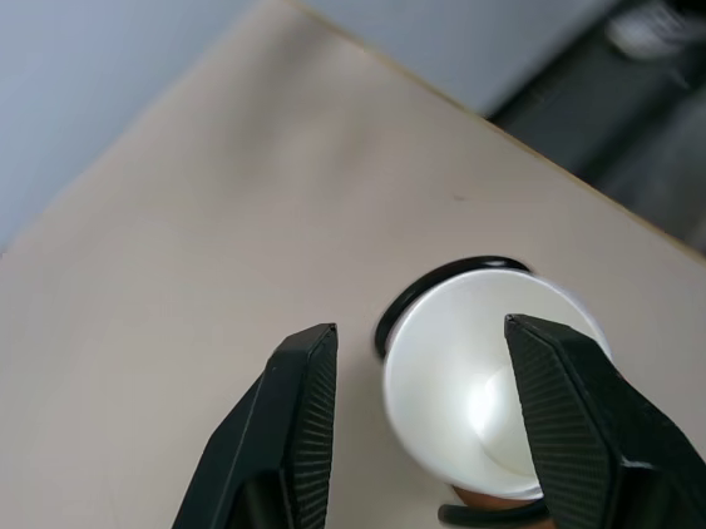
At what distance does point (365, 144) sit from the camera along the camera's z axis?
1.250 ft

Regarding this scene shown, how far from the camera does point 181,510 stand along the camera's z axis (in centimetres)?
6.2

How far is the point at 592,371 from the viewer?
2.88 inches

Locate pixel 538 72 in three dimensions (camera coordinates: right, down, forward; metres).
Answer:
(0.369, -0.383, 0.975)

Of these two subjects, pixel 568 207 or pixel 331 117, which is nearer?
pixel 568 207

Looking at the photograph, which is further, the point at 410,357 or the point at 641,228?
the point at 641,228

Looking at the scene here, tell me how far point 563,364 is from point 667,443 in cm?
1.7

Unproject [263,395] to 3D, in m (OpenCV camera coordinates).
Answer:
(-0.013, 0.019, 0.072)

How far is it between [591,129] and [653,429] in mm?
994

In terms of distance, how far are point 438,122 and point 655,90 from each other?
0.760 m

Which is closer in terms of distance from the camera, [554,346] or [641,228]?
[554,346]

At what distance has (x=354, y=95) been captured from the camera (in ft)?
1.328

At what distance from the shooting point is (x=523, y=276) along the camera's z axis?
18.9cm

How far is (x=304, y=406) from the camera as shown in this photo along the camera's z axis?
72 millimetres

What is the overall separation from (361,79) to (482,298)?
0.272 metres

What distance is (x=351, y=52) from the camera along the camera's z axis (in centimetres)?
42.4

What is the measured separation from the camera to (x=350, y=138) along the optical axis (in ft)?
1.278

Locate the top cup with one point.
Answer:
[490,391]
